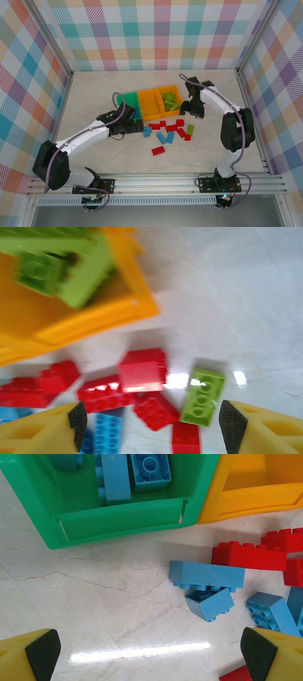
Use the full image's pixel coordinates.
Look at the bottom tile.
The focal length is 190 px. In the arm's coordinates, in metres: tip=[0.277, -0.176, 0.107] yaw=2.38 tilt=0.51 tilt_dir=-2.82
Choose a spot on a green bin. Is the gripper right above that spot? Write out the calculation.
Green bin: at (119, 524)
Going straight down, the gripper lands at: (126, 603)
Error right in the picture: about -0.010 m
Error up in the picture: about 0.067 m
Picture right, in the arm's axes = (cos(yaw), sin(yaw)) = (cos(2.38), sin(2.38)) = (-0.724, 0.690)
Picture up, in the arm's axes = (-sin(yaw), cos(yaw)) = (-0.690, -0.724)
Move = error right * picture right + error up * picture up = -0.010 * (-0.724, 0.690) + 0.067 * (-0.690, -0.724) = (-0.039, -0.055) m
Goal = tip + move = (0.277, -0.176) + (-0.039, -0.055) = (0.238, -0.231) m
Distance to move = sqrt((-0.039)^2 + (-0.055)^2) = 0.067 m
Lined up (within 0.02 m)? 0.067 >= 0.02, so no
